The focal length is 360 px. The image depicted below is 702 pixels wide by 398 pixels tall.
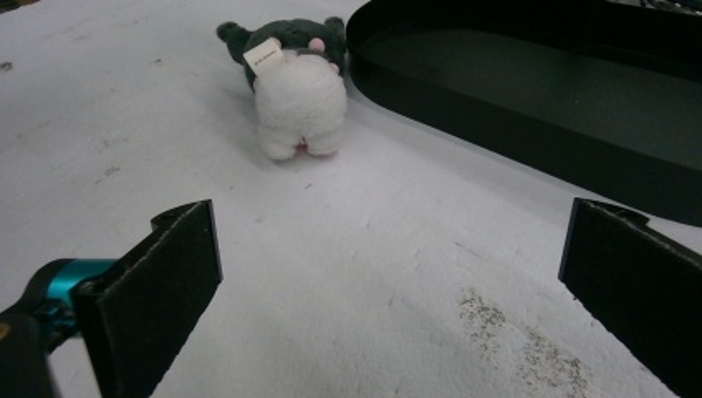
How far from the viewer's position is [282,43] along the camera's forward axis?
20.8cm

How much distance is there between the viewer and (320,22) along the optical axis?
1.139ft

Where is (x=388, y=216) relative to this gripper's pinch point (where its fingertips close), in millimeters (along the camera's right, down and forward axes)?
(10, 2, 69)

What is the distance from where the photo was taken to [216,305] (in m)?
0.16

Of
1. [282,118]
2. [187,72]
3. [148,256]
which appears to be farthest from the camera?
[187,72]

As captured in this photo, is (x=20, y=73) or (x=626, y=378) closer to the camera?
(x=626, y=378)

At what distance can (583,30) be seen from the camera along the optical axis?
263 mm

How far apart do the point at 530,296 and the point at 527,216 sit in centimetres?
4.3

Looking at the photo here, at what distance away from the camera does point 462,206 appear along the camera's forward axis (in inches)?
7.16

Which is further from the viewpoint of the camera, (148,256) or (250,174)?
(250,174)

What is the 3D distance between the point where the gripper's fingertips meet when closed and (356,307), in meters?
0.06

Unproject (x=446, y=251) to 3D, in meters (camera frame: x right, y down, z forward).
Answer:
(0.044, 0.024, 0.165)

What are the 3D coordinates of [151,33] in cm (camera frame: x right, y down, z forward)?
(-20.3, -16.7, 36.4)

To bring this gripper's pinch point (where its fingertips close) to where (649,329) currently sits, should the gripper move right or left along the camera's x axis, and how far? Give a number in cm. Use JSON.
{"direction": "right", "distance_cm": 4.6}

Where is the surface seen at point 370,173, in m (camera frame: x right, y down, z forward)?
(0.011, -0.014, 0.203)

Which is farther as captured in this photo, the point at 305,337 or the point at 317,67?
the point at 317,67

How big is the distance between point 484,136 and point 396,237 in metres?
0.08

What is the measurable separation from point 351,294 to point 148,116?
208mm

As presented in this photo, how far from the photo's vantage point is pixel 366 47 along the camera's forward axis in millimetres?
299

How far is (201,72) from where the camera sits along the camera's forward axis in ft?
0.98

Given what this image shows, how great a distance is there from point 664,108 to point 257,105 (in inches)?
9.53

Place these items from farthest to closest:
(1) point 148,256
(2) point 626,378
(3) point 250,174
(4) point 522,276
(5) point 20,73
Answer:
1. (5) point 20,73
2. (3) point 250,174
3. (4) point 522,276
4. (2) point 626,378
5. (1) point 148,256

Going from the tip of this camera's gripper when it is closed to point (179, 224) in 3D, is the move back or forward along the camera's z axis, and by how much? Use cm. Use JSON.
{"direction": "back", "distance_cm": 3.7}

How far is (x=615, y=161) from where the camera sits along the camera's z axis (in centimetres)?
16.5

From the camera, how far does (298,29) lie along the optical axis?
214 mm

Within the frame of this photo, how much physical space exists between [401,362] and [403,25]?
283mm

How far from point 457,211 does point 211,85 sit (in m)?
0.22
